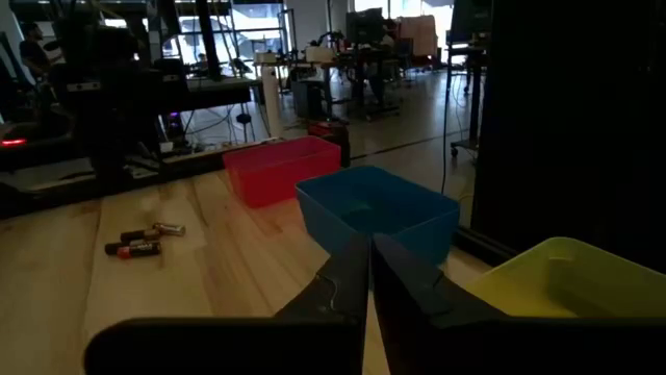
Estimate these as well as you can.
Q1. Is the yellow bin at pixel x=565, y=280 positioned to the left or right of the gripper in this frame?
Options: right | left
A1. right

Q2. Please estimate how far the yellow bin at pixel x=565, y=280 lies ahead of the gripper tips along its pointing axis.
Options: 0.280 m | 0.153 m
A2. 0.153 m

